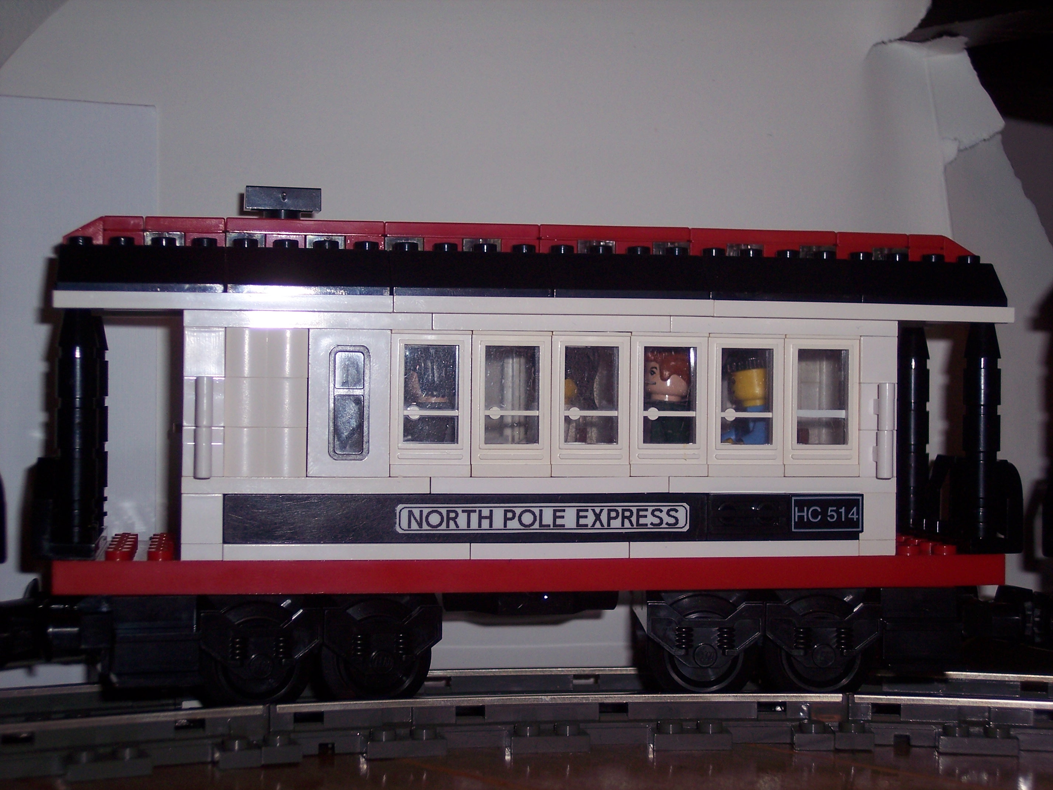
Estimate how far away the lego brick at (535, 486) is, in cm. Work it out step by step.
Edges: (430, 484), (669, 484)
Real size ≈ 4.8 cm
Size in the image = 669 - 430 = 239 px
Focal length ≈ 1970 px
Distance from the camera = focal length × real size / size in the image = 1970 × 4.8 / 239 = 39.6 cm
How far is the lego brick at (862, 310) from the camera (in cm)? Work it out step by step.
Edges: (714, 306), (1013, 316)
Real size ≈ 6.1 cm
Size in the image = √((1013 - 714)² + (316 - 306)²) = 299 px
Distance from the camera = focal length × real size / size in the image = 1970 × 6.1 / 299 = 40.2 cm
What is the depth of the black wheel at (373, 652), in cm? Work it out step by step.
Edges: (323, 637), (441, 637)
Real size ≈ 2.4 cm
Size in the image = 441 - 323 = 118 px
Distance from the camera = focal length × real size / size in the image = 1970 × 2.4 / 118 = 40.1 cm
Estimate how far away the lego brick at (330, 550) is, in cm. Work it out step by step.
Edges: (223, 552), (469, 552)
Real size ≈ 4.8 cm
Size in the image = 469 - 223 = 246 px
Distance from the camera = focal length × real size / size in the image = 1970 × 4.8 / 246 = 38.4 cm
